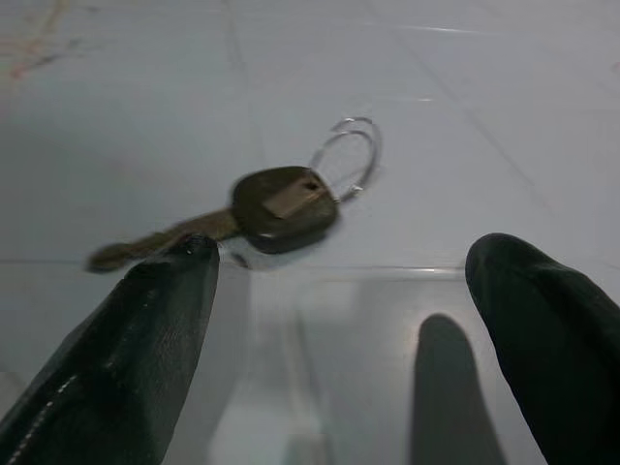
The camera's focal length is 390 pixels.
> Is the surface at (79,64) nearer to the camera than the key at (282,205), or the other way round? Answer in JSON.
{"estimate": "key at (282,205)"}
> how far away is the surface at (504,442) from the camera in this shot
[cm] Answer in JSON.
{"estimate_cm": 8.7}
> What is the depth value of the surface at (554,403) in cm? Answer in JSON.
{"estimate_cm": 6.9}
